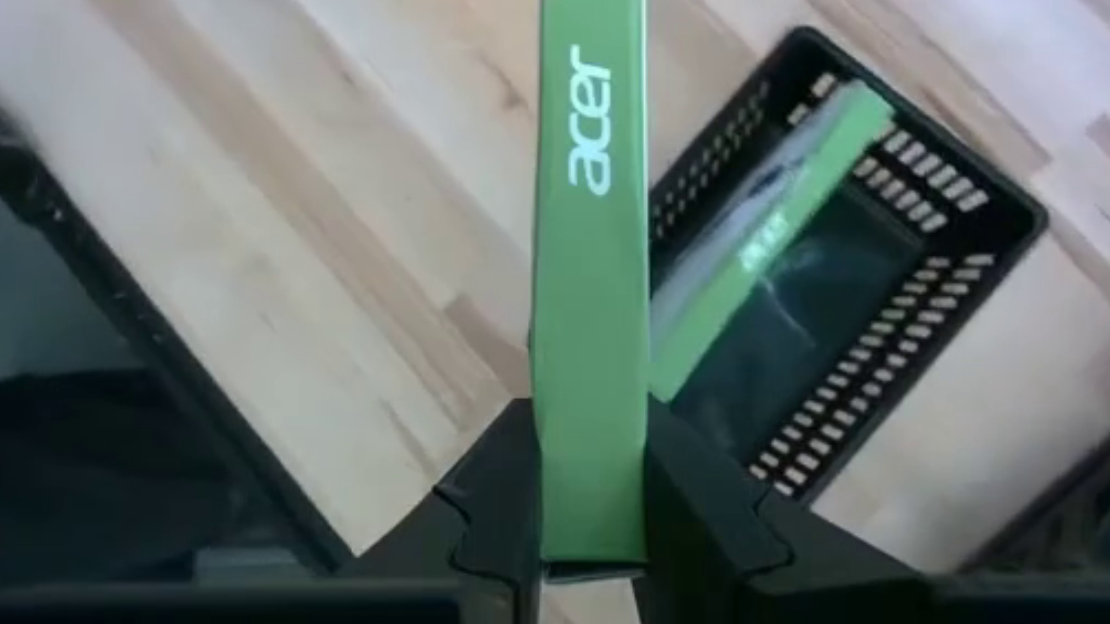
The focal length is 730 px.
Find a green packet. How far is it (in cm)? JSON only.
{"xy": [589, 215], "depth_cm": 10.0}
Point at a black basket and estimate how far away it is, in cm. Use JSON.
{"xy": [929, 198], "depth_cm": 27.5}
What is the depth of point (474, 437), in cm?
30.9
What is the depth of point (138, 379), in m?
0.320
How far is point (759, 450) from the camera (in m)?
0.292
